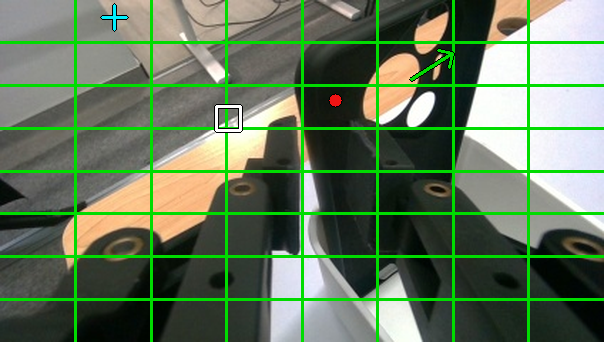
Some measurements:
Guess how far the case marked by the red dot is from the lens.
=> Around 9.7 cm.
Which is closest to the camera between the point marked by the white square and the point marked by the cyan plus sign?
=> It looks like the point marked by the white square is nearer.
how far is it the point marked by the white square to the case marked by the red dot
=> That's roughly 122.6 cm.
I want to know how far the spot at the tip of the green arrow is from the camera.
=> I'd say 12.1 cm.
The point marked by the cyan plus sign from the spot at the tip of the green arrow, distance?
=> Around 226.8 cm.
